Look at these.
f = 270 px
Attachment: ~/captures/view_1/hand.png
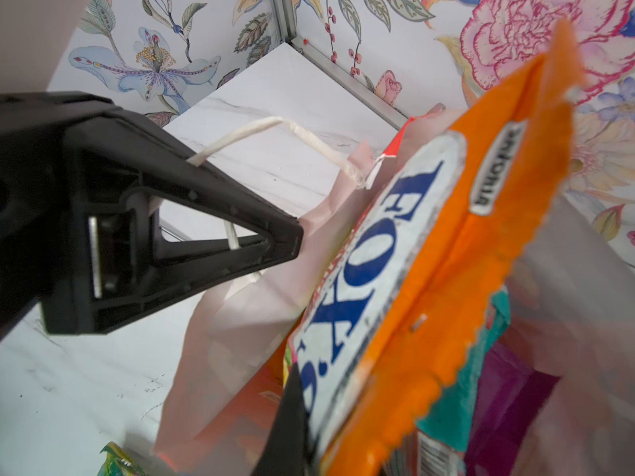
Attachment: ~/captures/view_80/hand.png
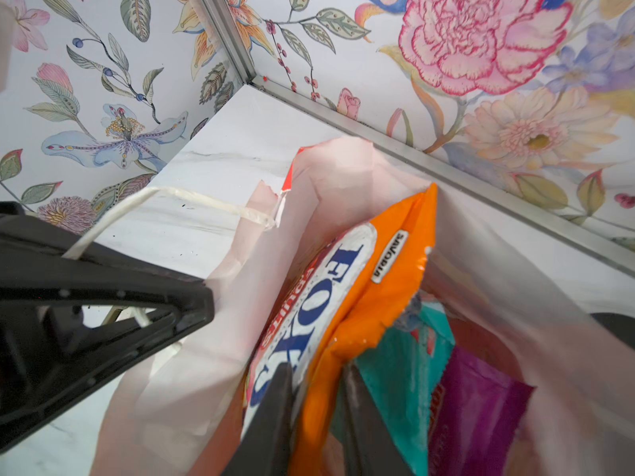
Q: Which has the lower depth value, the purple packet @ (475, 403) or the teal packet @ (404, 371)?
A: teal packet
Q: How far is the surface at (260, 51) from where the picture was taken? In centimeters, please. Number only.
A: 51.8
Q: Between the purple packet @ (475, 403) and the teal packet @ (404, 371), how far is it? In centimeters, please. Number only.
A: 7.6
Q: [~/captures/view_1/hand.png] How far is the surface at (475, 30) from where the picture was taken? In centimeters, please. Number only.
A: 30.7
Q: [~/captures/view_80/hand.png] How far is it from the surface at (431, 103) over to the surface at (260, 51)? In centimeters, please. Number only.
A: 36.0
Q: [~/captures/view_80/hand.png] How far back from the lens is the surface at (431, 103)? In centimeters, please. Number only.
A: 36.1
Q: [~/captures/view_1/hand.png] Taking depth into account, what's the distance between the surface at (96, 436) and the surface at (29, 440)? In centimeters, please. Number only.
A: 8.9
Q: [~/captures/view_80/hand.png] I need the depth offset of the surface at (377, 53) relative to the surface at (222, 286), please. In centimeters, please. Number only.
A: 23.8
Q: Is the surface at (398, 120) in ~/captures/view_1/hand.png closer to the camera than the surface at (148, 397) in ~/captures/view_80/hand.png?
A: no
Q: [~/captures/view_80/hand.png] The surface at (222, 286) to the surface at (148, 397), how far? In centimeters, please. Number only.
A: 5.3
